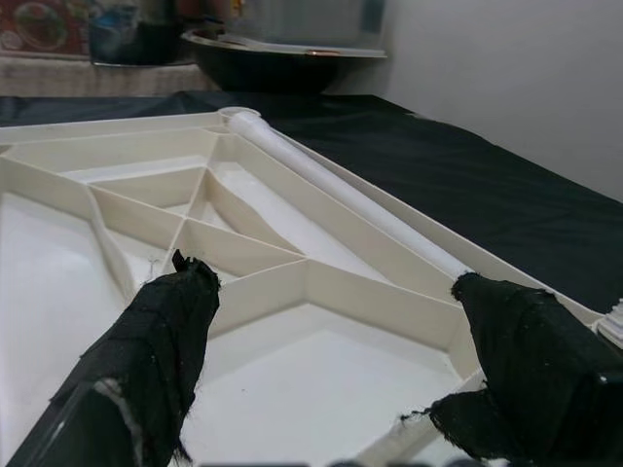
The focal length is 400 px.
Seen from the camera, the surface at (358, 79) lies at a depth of 92.9 centimeters.
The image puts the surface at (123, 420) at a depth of 6.0 centimeters.
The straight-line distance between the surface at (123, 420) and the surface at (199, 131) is 42.8 centimeters.
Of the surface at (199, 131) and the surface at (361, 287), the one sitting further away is the surface at (199, 131).
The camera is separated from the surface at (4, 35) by 82.8 centimeters.
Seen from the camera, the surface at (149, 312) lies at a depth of 7.3 centimeters.
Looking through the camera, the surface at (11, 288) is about 23.1 centimeters away.
